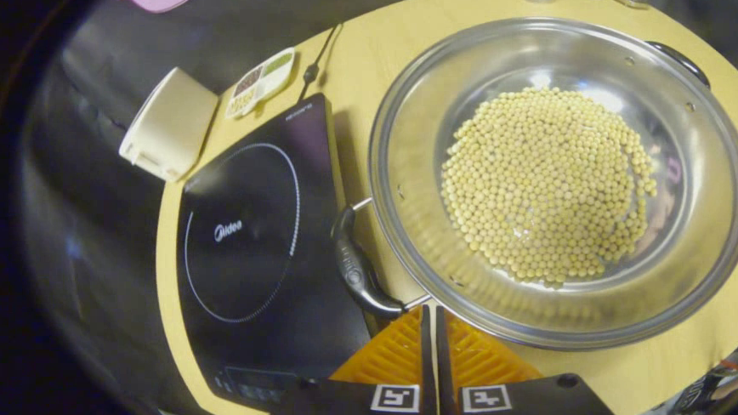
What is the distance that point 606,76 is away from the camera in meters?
0.151

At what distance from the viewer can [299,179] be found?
0.235 m

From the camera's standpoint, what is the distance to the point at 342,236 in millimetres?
193

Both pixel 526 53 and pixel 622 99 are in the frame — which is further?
pixel 526 53

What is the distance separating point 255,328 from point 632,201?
33.6 centimetres

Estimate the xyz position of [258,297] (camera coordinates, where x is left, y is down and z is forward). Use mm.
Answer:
(100, 86, 211)

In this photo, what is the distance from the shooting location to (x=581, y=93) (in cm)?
17.9

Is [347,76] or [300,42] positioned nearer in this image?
[347,76]

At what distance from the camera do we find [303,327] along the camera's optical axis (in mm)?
183

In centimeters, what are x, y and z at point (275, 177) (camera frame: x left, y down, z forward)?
(9.0, -3.1, 25.0)

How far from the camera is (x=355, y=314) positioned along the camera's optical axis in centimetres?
17.1

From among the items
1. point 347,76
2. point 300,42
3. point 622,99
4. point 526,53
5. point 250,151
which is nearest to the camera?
point 622,99

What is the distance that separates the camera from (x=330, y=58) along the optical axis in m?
0.407

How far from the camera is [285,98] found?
1.349 feet

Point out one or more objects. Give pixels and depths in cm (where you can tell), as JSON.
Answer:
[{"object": "wide steel pot", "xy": [685, 262]}, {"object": "black induction cooktop", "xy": [252, 244], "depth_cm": 23.3}]

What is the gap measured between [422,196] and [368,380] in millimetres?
146

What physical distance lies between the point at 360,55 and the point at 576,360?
1.669ft
